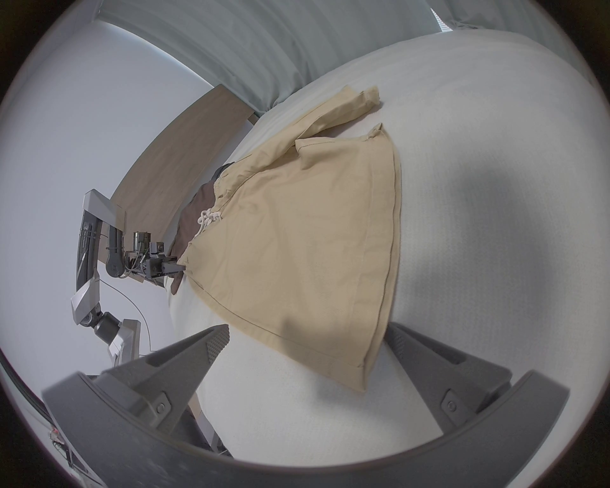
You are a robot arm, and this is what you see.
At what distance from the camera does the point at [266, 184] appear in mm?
roughly 263 mm
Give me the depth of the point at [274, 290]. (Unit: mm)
roughly 151 mm
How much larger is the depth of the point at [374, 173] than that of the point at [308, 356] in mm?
roughly 33 mm
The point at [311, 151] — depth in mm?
roughly 193 mm
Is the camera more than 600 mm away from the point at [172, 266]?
nope
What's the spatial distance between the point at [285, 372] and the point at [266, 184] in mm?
roughly 257 mm
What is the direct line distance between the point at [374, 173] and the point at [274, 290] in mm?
roughly 142 mm
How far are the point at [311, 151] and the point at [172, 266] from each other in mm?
roughly 421 mm
